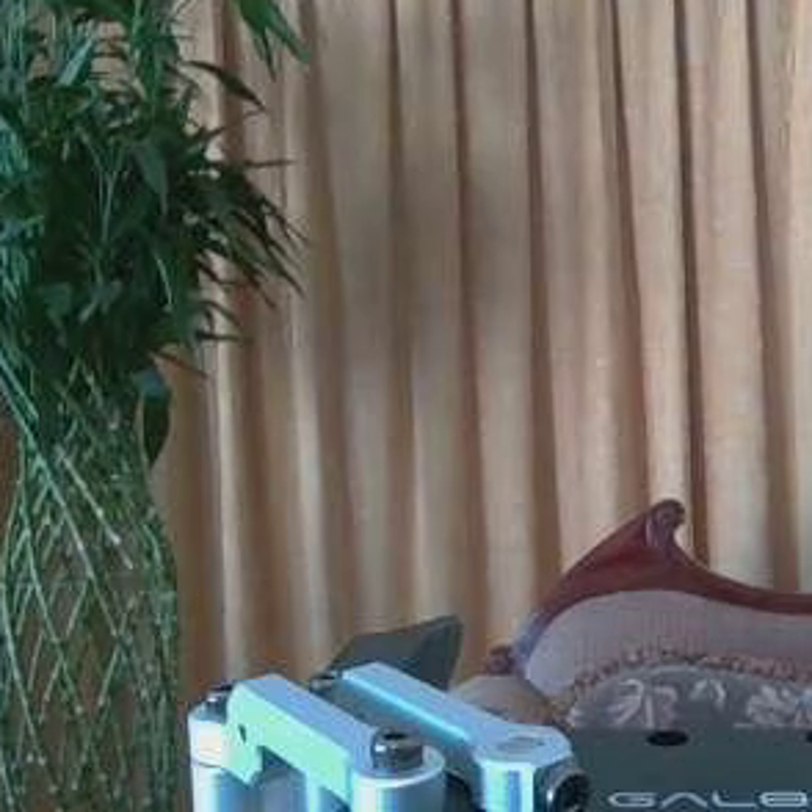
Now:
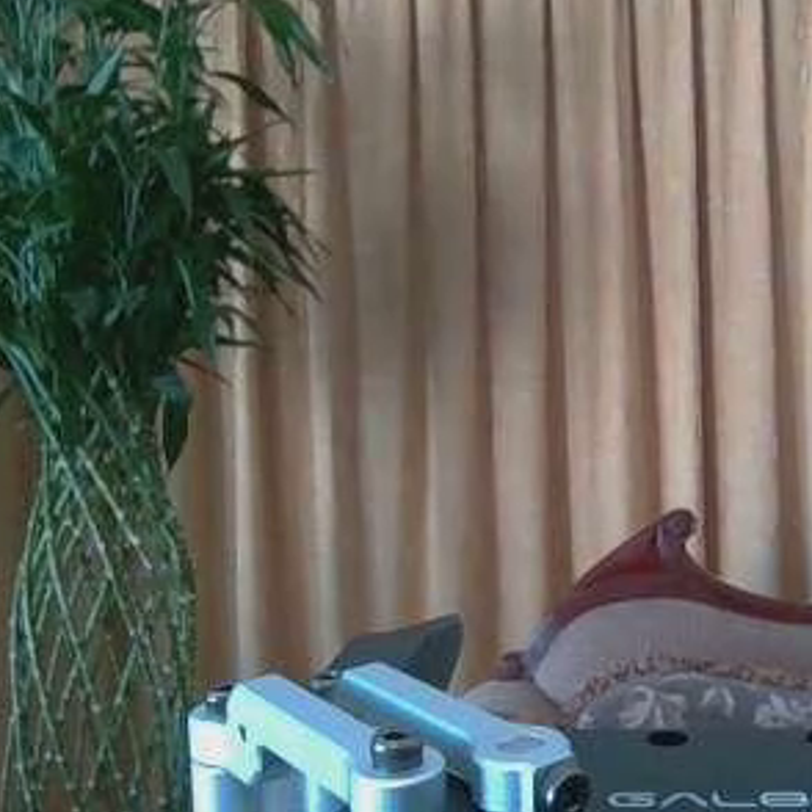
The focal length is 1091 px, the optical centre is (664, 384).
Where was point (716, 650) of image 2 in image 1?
[707, 641]
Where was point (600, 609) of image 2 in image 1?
[589, 601]
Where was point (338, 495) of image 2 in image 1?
[323, 490]
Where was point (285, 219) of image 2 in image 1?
[265, 211]
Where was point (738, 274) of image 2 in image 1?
[725, 262]
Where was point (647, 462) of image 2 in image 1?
[635, 453]
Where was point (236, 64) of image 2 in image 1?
[212, 54]
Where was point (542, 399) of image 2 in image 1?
[528, 390]
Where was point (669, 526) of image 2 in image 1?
[658, 516]
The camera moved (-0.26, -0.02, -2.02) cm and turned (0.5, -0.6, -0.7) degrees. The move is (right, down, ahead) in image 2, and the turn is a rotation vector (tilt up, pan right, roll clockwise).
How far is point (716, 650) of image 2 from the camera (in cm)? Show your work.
Match in image 1: (707, 641)
Lens distortion: small
Without the rotation = (707, 641) rotated by (-0.5, 0.6, 0.7) degrees = (715, 652)
Shift in y = 652 − 650 = 2 px, too small to triangulate
Depth by eye ≈ 191.2 cm
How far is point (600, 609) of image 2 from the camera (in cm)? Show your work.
Match in image 1: (589, 601)
Lens distortion: small
Without the rotation = (589, 601) rotated by (-0.5, 0.6, 0.7) degrees = (598, 610)
Shift in x = 598 − 600 = -2 px, too small to triangulate
Depth by eye ≈ 200.3 cm
